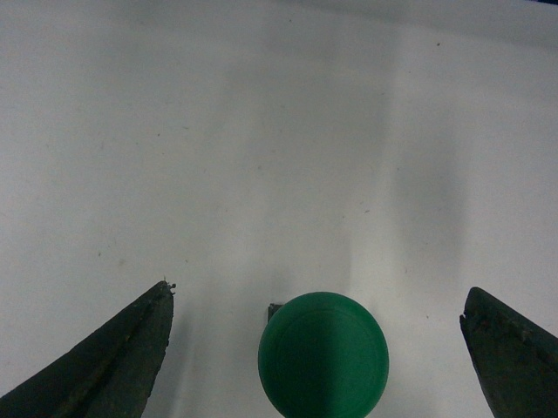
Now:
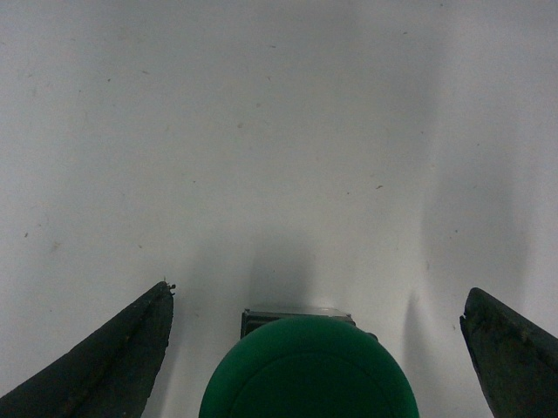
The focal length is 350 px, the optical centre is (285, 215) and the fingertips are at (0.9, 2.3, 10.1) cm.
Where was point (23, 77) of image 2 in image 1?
[94, 134]
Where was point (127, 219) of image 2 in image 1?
[176, 240]
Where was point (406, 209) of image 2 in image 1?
[388, 227]
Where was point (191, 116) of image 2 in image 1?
[222, 160]
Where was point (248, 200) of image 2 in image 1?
[267, 224]
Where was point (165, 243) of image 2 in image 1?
[205, 258]
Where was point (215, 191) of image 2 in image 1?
[243, 217]
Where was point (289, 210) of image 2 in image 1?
[298, 230]
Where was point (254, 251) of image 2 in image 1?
[273, 263]
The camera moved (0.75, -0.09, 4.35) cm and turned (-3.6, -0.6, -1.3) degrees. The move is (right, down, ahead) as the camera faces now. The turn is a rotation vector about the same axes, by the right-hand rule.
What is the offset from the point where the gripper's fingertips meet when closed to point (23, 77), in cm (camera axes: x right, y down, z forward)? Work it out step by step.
Same point in image 1: (94, 134)
Lens distortion: small
Without the rotation = (94, 134) rotated by (3.6, 0.6, 1.3) degrees = (98, 107)
Parallax in x = 98 - 23 = 75 px
Pixels from centre = 98 - 285 = -187 px
Depth = (focal length · move right - pixels from centre · move ahead) / parallax = (350 · 0.75 - (-187) · 4.35) / 75 = (262.5 - (-813.45)) / 75 = 1075.95 / 75 = 14.3 cm
Right of the camera ≈ -10.8 cm
Down from the camera ≈ -5.8 cm
Offset = (right, down, depth) - fingertips = (-10.8, -5.8, 14.3) - (0.9, 2.3, 10.1) = (-11.7, -8.1, 4.2) cm
Would closing now pinch that exact spot? no
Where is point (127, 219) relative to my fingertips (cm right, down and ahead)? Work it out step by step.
Same point in image 1: (176, 240)
Lens distortion: small
Without the rotation = (176, 240) rotated by (3.6, 0.6, 1.3) degrees = (180, 216)
Parallax in x = 180 - 127 = 53 px
Pixels from centre = 180 - 285 = -105 px
Depth = (focal length · move right - pixels from centre · move ahead) / parallax = (350 · 0.75 - (-105) · 4.35) / 53 = (262.5 - (-456.75)) / 53 = 719.25 / 53 = 13.6 cm
Right of the camera = (x - centre x) · depth / focal length = (127 - 285) · 13.6 / 350 = -6.1 cm
Down from the camera = (y - centre y) · depth / focal length = (219 - 215) · 13.6 / 350 = 0.2 cm
Offset = (right, down, depth) - fingertips = (-6.1, 0.2, 13.6) - (0.9, 2.3, 10.1) = (-7.0, -2.1, 3.5) cm
Would closing now pinch that exact spot? no
